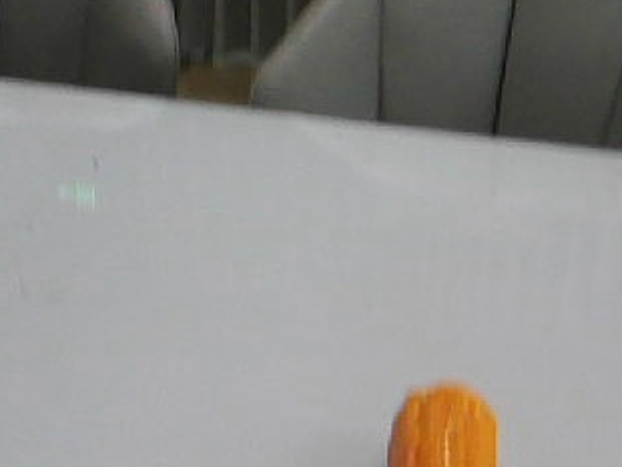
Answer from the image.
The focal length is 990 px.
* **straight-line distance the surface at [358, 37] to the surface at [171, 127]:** 0.258 m
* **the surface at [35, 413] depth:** 0.468 m
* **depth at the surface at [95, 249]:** 0.643 m
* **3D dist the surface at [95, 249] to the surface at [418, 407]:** 0.304 m
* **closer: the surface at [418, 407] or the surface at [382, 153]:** The surface at [418, 407]
